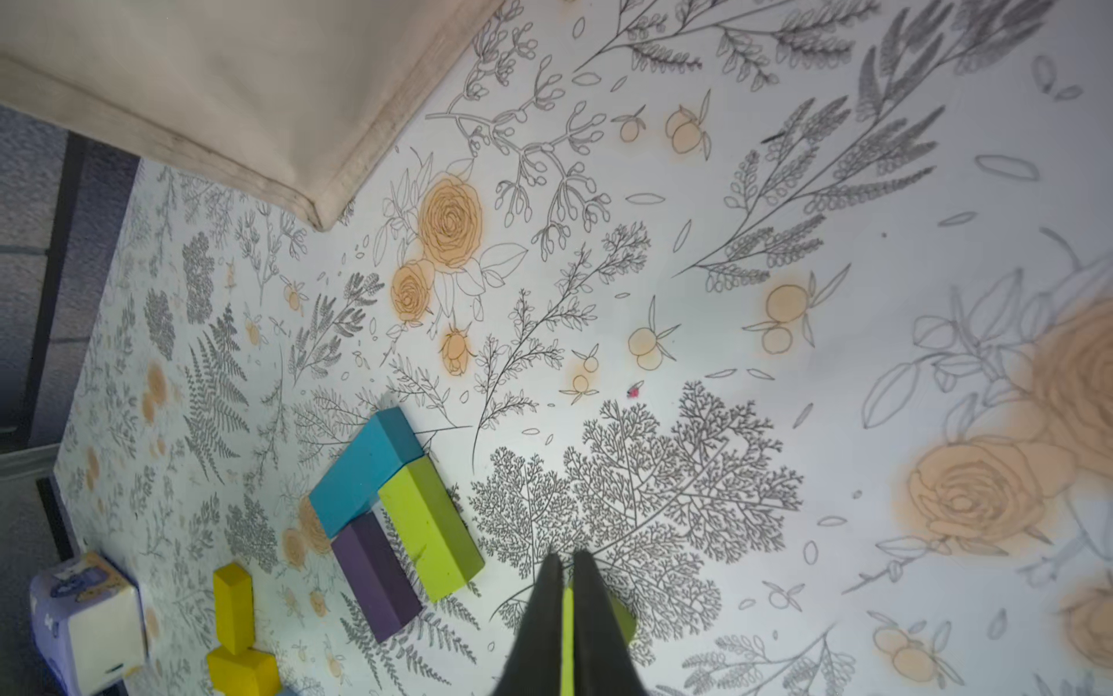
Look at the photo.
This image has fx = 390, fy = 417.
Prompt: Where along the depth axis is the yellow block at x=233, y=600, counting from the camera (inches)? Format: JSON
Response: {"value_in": 12}

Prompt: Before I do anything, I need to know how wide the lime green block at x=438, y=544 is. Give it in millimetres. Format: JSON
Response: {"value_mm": 33}

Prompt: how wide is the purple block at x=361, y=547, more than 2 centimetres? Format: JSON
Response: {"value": true}

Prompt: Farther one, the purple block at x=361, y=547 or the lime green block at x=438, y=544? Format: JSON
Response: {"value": "purple block"}

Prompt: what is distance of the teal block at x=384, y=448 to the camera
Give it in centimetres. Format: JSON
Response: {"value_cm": 20}

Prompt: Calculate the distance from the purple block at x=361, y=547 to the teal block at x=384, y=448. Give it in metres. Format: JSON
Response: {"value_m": 0.07}

